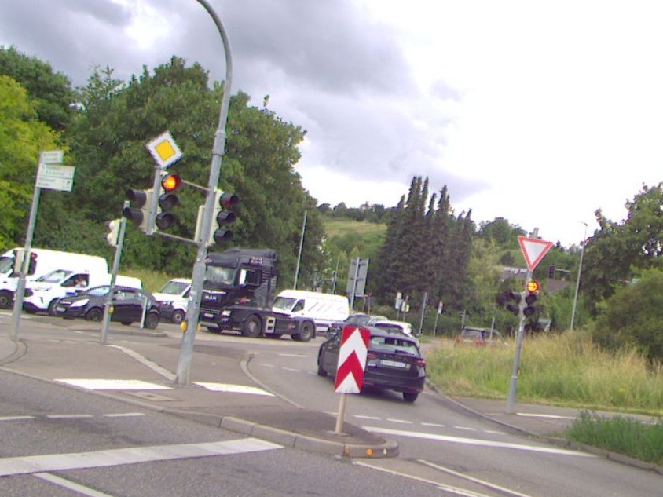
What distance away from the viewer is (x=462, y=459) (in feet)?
30.8

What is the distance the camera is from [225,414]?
9.42m

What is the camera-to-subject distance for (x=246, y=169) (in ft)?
205

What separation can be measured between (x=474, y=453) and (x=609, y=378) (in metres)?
13.5

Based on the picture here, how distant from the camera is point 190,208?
186ft

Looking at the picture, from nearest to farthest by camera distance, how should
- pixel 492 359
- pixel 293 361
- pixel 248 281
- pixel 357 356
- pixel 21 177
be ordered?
pixel 357 356 → pixel 293 361 → pixel 492 359 → pixel 248 281 → pixel 21 177

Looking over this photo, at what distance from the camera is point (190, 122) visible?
188 ft

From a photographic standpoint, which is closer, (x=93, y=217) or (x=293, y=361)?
(x=293, y=361)

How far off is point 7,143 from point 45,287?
21859mm

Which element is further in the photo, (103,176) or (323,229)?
(323,229)

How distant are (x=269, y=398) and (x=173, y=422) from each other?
3.46 m

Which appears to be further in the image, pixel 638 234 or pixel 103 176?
pixel 103 176

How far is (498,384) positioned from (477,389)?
1.56 m

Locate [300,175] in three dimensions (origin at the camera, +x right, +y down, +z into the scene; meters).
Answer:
(-2.38, -5.57, 63.90)

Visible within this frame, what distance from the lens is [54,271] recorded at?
1360 inches

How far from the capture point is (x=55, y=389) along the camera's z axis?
10683mm

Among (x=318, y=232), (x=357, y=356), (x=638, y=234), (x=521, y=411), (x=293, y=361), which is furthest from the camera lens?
(x=318, y=232)

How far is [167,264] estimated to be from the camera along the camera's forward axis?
5827cm

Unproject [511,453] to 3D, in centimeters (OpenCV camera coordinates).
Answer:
(262, 287, 1090)

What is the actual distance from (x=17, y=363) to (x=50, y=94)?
190 ft

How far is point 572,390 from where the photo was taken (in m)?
21.5

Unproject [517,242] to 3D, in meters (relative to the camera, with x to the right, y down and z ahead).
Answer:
(4.30, -0.13, 17.64)

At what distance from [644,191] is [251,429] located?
42.1 metres
